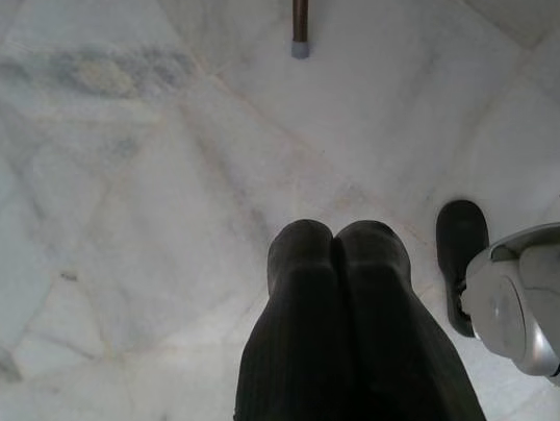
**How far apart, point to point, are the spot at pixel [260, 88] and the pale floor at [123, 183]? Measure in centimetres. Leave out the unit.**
26.8

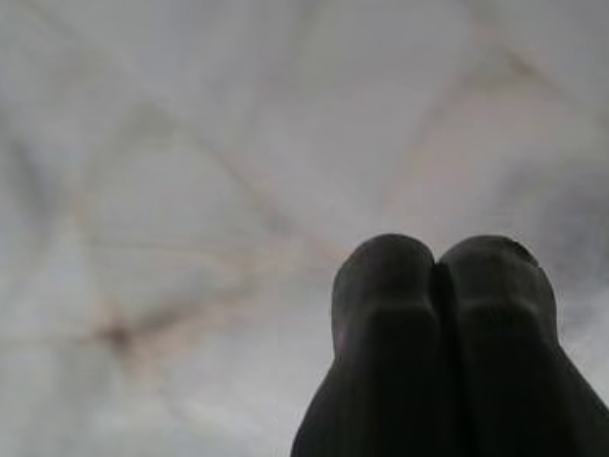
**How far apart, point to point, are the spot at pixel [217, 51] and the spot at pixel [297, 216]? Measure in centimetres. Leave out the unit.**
17.2

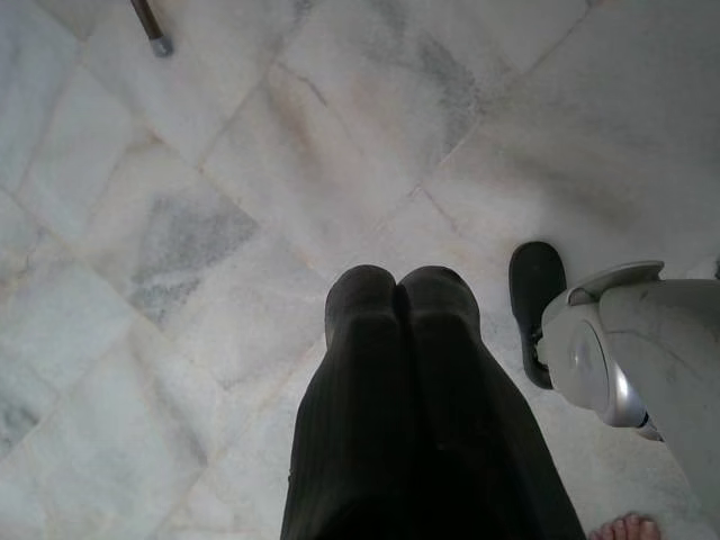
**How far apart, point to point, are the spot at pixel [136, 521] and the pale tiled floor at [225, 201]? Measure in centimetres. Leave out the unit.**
57.2

